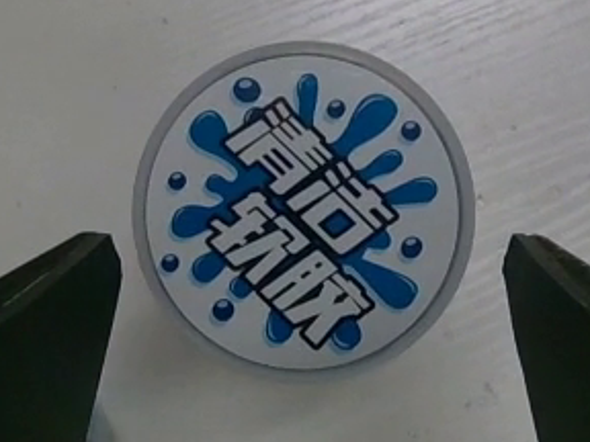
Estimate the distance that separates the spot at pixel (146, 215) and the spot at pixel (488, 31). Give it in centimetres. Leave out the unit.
11.3
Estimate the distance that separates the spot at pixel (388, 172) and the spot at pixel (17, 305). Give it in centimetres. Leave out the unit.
6.9
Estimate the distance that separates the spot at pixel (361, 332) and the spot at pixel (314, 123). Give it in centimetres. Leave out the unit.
3.9
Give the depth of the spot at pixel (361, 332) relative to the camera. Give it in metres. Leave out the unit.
0.148
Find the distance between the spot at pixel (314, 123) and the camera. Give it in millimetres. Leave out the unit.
147
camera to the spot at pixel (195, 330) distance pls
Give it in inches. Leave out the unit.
5.9
